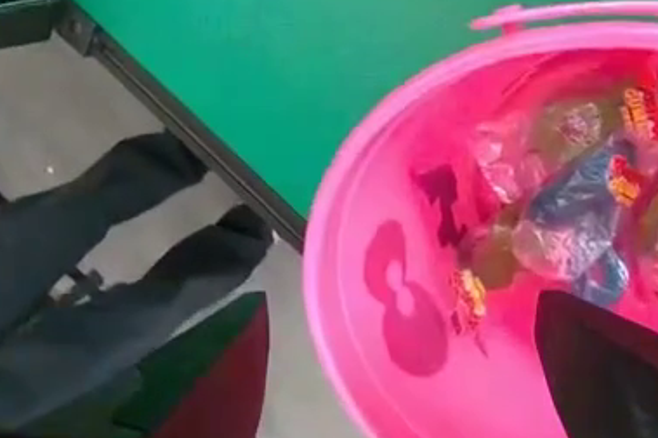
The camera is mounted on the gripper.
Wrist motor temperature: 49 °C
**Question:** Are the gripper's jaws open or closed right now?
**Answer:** The gripper is open, with its two jaws spread apart.

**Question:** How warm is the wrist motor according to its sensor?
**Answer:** 49 °C

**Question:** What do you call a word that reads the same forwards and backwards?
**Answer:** A word that reads the same both ways is called a palindrome.

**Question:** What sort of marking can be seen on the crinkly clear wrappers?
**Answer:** Red and yellow printing

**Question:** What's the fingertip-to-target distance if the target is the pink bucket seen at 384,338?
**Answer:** 7.8 cm

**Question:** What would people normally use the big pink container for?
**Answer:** It's a bucket, normally used for holding or carrying things.

